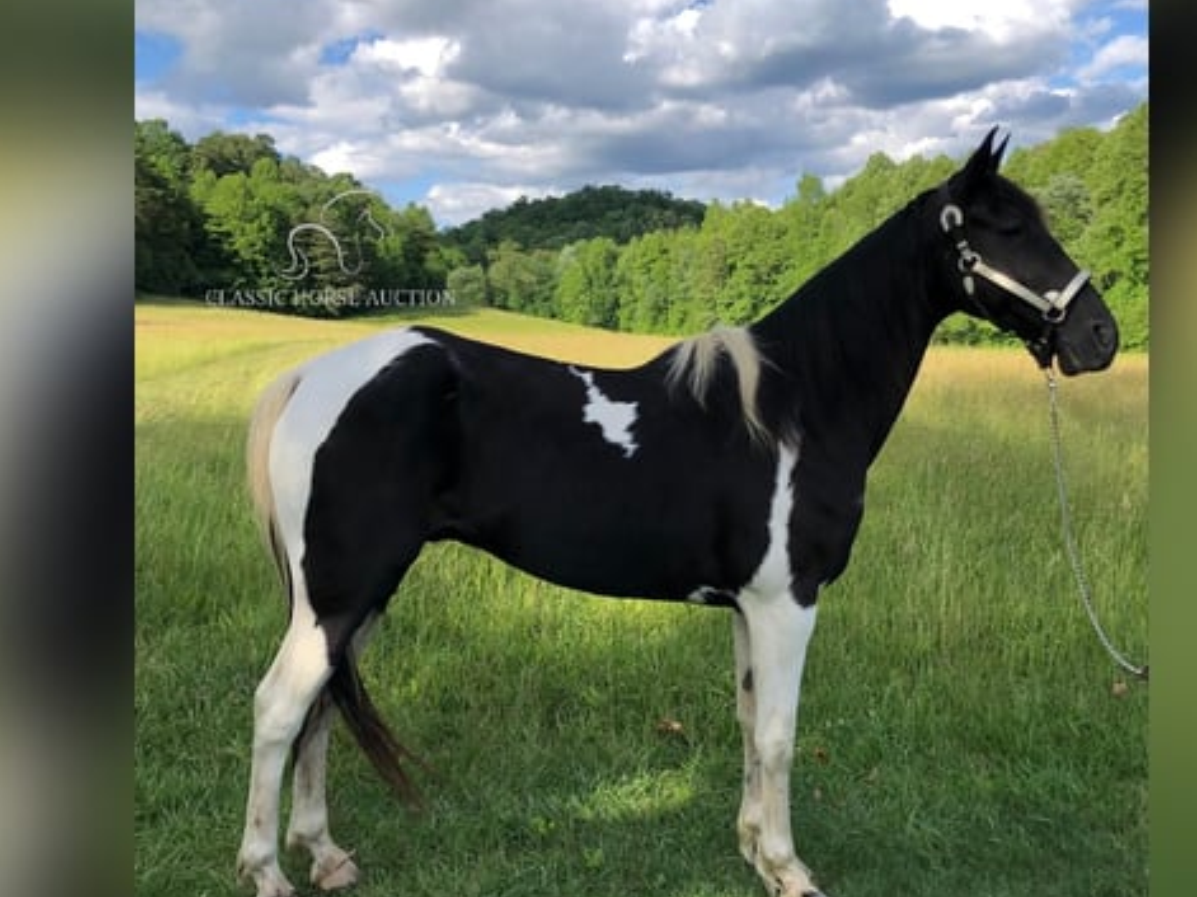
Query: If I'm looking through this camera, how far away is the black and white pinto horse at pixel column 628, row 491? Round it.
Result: 3.3 metres
